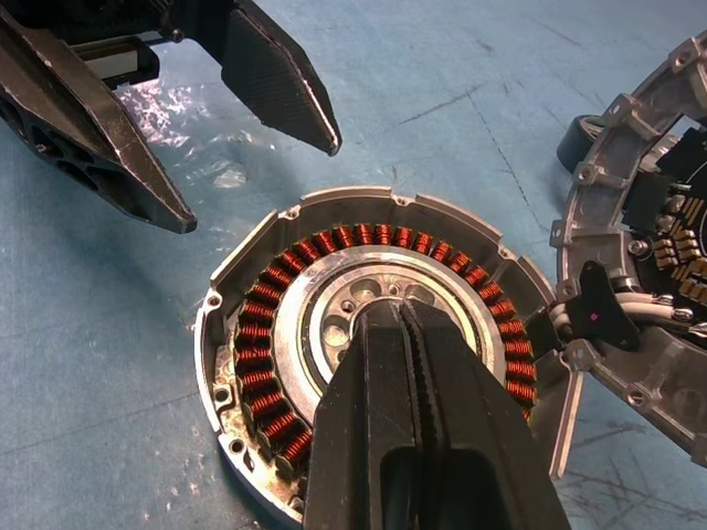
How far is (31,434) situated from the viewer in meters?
0.115

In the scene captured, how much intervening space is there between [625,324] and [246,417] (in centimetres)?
9.3

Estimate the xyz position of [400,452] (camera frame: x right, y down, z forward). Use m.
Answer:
(0.007, 0.025, 0.059)

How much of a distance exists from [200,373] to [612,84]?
0.321 m

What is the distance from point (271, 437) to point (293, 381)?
0.014 m

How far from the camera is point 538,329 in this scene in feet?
0.414

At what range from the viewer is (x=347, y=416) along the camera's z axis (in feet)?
0.219

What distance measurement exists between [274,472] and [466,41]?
298 mm

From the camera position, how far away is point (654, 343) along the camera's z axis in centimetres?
9.8

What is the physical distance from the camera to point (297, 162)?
193 millimetres

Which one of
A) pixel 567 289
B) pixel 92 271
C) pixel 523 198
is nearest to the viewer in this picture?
pixel 567 289

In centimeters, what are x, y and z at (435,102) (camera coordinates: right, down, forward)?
(5.0, -9.3, 24.7)

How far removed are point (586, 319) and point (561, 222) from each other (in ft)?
0.104

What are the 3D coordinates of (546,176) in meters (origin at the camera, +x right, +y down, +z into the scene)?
(0.101, -0.045, 0.221)

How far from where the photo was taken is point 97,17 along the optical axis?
130 mm

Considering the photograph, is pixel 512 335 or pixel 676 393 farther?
pixel 512 335

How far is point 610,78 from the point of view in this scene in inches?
11.54

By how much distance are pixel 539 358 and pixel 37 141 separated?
0.476 feet

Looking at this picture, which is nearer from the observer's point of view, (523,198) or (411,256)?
(411,256)

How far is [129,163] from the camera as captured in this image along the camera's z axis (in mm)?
98

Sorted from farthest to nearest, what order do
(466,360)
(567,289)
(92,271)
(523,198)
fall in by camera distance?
(523,198)
(92,271)
(567,289)
(466,360)

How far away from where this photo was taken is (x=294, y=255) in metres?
0.129

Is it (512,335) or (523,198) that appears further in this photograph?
(523,198)
